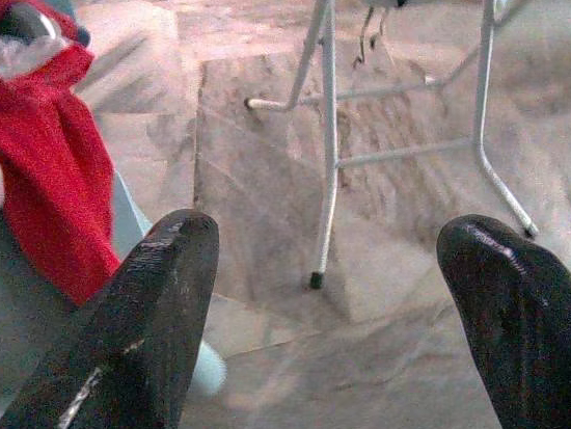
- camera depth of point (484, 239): 8 centimeters
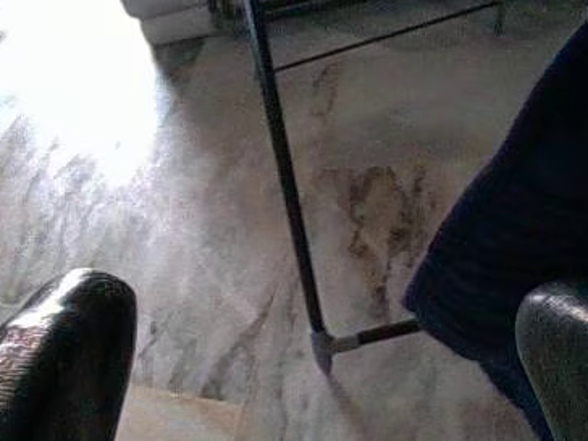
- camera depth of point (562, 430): 9 centimeters
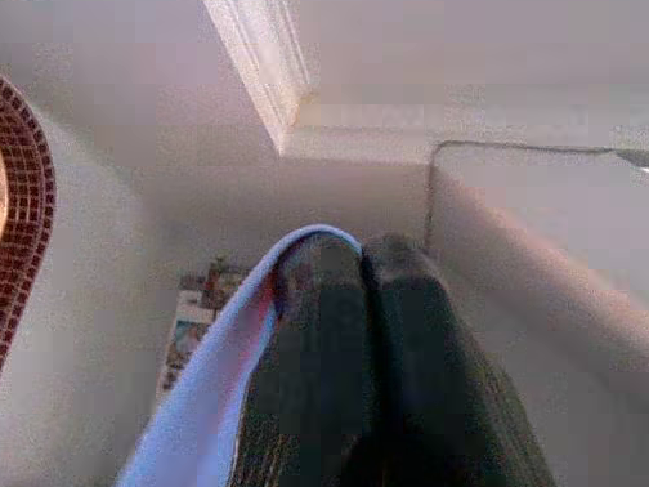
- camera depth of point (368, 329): 7 centimeters
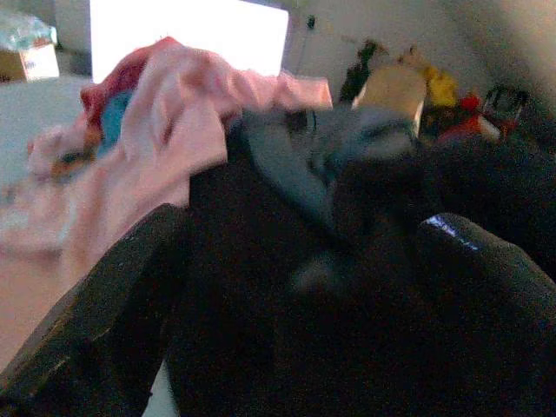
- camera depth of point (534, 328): 6 centimeters
